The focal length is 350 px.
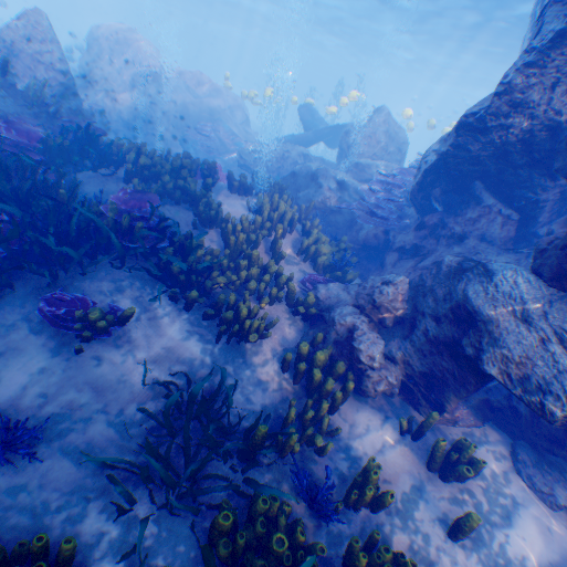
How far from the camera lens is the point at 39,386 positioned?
4.54 meters

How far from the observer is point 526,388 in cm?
439

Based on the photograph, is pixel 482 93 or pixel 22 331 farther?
pixel 482 93

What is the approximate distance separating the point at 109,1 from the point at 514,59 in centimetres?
8343

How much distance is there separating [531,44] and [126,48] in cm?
2199

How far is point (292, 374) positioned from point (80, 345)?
3246mm

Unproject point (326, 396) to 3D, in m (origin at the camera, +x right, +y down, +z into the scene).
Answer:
(0.68, 1.80, 5.62)

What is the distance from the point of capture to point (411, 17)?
28.9m

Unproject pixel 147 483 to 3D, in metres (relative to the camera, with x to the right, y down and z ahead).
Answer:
(-1.47, 2.16, 3.76)

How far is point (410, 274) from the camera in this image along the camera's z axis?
23.5 feet

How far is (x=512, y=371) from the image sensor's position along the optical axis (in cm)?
451

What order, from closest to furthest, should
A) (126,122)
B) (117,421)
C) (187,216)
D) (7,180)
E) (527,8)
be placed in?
(117,421) → (7,180) → (187,216) → (126,122) → (527,8)

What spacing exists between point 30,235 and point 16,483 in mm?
3457

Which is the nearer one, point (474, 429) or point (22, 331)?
point (22, 331)

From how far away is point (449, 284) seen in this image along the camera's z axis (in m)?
5.82

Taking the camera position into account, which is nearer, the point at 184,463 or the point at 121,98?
the point at 184,463

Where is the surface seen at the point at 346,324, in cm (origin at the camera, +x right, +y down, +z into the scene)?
(104, 68, 587)

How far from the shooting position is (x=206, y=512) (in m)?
4.11

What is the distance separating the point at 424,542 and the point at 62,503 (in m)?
4.36

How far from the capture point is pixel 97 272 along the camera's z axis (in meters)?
6.00

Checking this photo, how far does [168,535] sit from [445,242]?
701 cm

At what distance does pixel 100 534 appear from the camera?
358cm

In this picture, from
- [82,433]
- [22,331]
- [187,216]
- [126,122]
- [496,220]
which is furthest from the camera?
[126,122]
